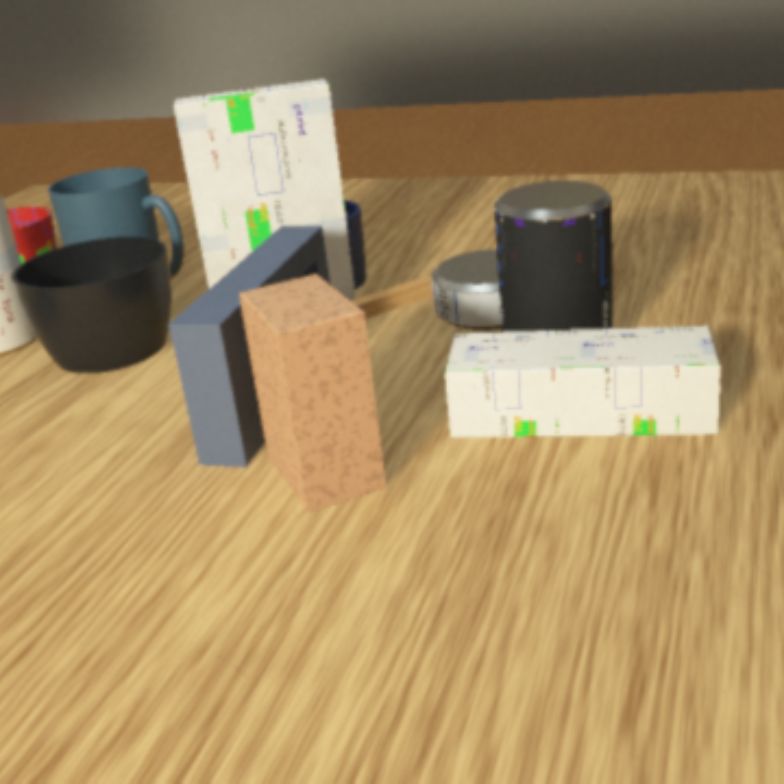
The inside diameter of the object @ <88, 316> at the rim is 10.8 cm.
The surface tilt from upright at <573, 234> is 0°.
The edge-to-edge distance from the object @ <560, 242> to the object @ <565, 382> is 2.5 cm.
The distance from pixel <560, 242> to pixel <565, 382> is 9.8 cm.
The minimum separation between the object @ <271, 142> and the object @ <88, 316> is 2.6 cm.
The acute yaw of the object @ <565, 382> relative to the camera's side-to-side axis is 9°.
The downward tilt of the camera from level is 26°.
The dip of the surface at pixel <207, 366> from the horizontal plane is 90°.
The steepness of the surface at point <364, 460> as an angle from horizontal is 90°.
